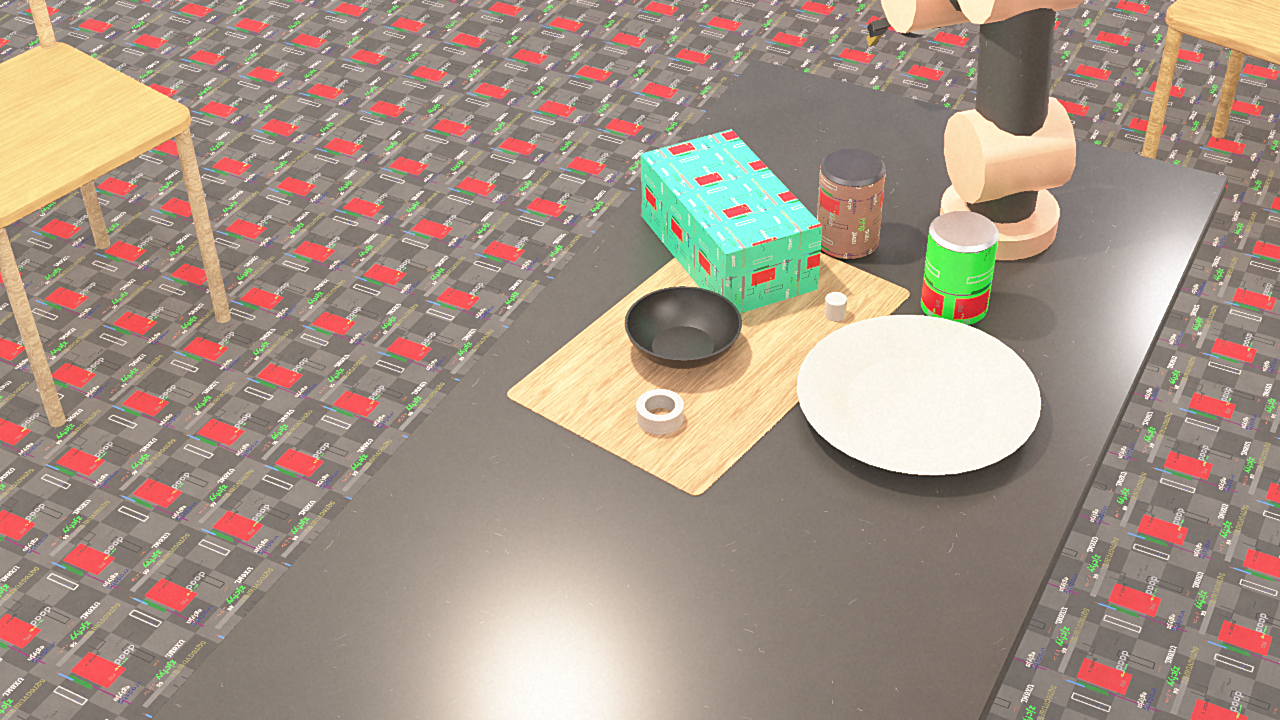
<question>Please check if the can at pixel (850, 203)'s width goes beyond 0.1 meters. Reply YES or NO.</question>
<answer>NO.</answer>
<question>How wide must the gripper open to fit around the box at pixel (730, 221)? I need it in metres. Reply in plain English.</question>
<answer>Somewhere near 0.15 meters.</answer>
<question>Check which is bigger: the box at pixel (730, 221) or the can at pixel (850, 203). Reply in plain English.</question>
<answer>The box, at its longest.</answer>
